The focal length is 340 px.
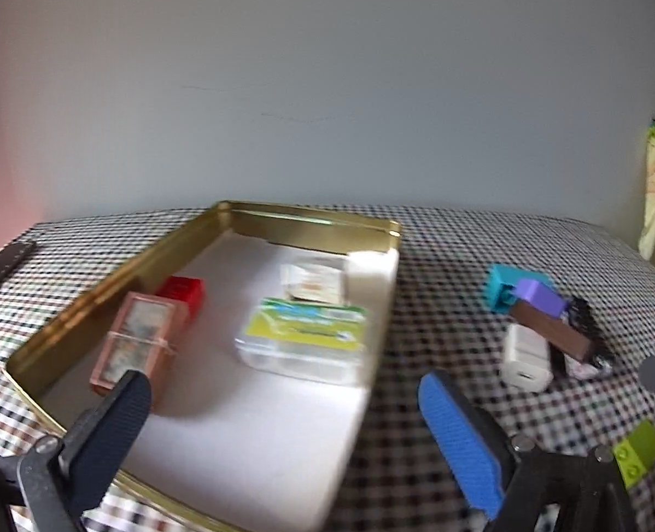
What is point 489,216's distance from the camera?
0.482 m

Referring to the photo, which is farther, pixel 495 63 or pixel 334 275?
pixel 495 63

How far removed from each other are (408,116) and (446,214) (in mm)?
150

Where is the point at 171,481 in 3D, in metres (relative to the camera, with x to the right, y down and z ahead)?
(-0.070, 0.102, 0.120)

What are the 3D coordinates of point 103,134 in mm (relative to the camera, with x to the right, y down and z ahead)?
(-317, -197, 374)

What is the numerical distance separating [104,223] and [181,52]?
263 mm

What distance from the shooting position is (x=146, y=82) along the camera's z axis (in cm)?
34.8

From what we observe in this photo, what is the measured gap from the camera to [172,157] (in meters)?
0.407

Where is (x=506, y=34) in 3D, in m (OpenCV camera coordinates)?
(0.276, -0.337, 0.348)

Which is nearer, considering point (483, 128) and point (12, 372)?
point (12, 372)

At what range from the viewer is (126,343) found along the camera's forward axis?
15.5 centimetres

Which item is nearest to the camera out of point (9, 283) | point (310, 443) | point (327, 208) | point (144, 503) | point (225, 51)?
point (144, 503)

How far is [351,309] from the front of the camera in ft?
0.633

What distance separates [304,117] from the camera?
398mm

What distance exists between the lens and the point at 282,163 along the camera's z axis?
0.428m

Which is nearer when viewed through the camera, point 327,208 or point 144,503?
point 144,503

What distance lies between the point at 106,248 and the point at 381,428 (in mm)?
352

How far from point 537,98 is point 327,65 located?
1.067ft

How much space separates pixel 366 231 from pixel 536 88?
39.4cm

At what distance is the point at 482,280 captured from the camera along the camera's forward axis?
30.1 centimetres

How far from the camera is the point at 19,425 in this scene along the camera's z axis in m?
0.120

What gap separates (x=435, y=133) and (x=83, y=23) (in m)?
0.531

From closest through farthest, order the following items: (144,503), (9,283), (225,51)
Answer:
(144,503) → (9,283) → (225,51)
